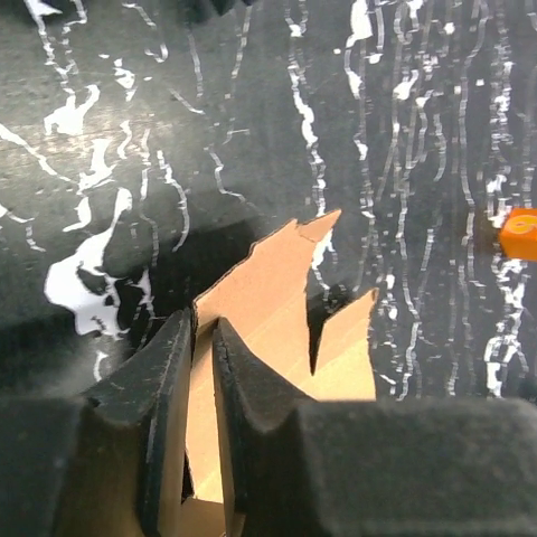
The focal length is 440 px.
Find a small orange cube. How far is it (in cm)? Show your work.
Location: (530, 234)
Endpoints: (531, 208), (531, 261)
Span in pixels = 261 - 208 = 53 px
Actual span ≈ 3.9 cm
Depth = focal length · actual span / span in pixels = 440 · 3.9 / 53 = 32.4 cm
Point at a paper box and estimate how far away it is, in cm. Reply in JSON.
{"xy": [281, 302], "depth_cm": 19.1}
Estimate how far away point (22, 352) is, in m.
0.16
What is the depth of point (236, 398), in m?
0.08
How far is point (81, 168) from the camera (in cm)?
15.6
